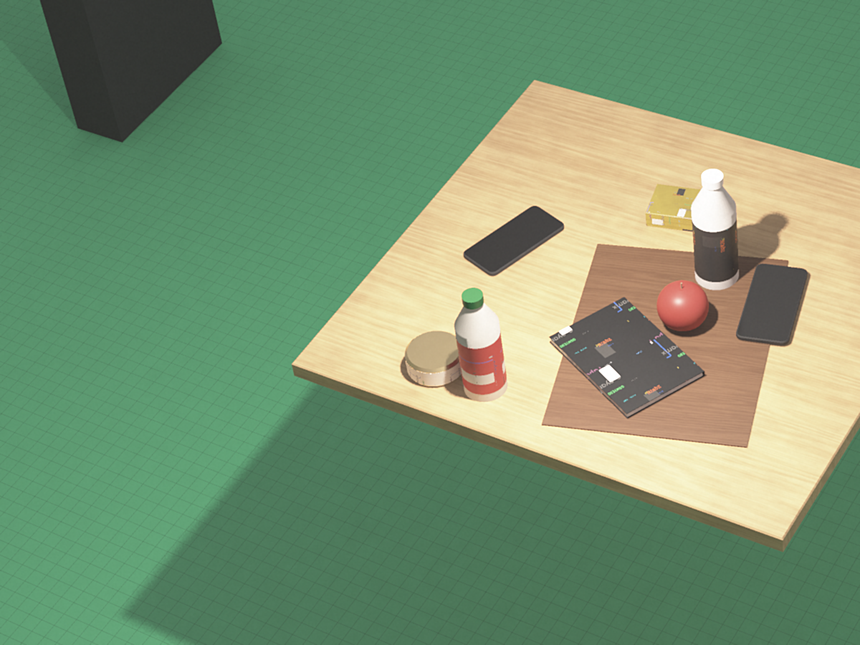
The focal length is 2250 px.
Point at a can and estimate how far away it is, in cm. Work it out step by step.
Position in the image: (433, 358)
Opposite edges: (406, 363), (458, 354)
Span in pixels = √((458 - 406)² + (363 - 354)²) = 53 px
Physical span ≈ 7.4 cm
Depth = focal length × physical span / span in pixels = 2250 × 7.4 / 53 = 314.2 cm
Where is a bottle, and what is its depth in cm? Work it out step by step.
Position in the image: (714, 233)
Opposite edges: (692, 230), (736, 228)
Span in pixels = √((736 - 692)² + (230 - 228)²) = 44 px
Physical span ≈ 6.2 cm
Depth = focal length × physical span / span in pixels = 2250 × 6.2 / 44 = 317.0 cm
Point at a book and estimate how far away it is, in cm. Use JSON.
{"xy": [626, 357], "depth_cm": 315.2}
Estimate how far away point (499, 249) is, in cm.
335.5
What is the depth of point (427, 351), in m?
3.178
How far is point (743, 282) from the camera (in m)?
3.248
